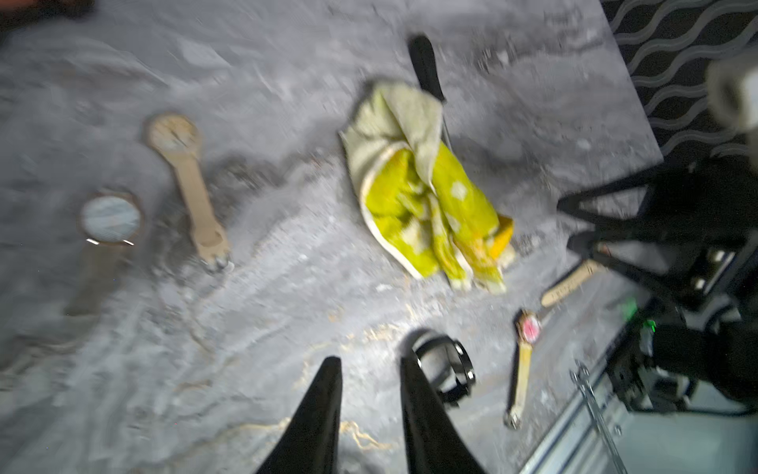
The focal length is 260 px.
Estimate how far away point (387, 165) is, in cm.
25.0
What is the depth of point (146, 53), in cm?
21.2
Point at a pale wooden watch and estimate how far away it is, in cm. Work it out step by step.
Position in the image: (173, 133)
Edge pixels: (161, 114), (229, 261)
Apparent size = sqrt((229 - 161)^2 + (261 - 114)^2) = 162 px
True size ≈ 12.2 cm
Distance = focal length * true size / apparent size = 260 * 12.2 / 162 = 19.6 cm
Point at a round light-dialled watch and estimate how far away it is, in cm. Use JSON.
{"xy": [110, 217], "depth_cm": 18.7}
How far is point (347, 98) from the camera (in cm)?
27.4
